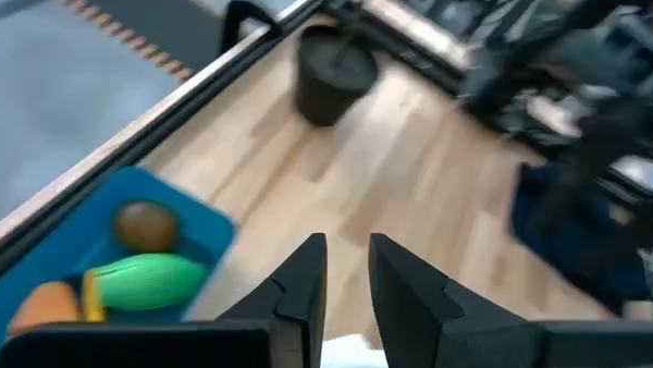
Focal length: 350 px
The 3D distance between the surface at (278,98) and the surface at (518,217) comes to 0.41 m.
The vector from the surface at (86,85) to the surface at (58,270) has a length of 1.39 m.
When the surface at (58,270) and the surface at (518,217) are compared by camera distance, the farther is the surface at (518,217).
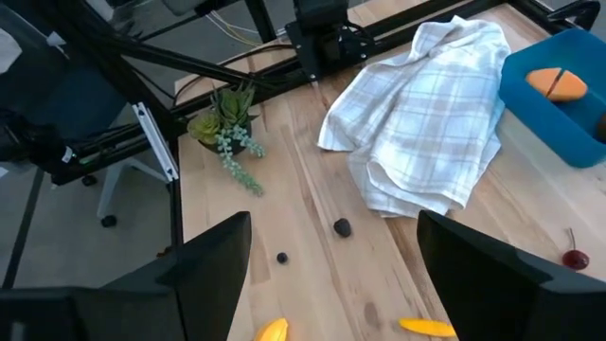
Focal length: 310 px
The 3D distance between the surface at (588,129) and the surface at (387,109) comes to 0.28 m.
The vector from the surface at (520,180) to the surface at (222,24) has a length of 2.54 m.
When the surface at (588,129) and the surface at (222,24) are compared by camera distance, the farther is the surface at (222,24).
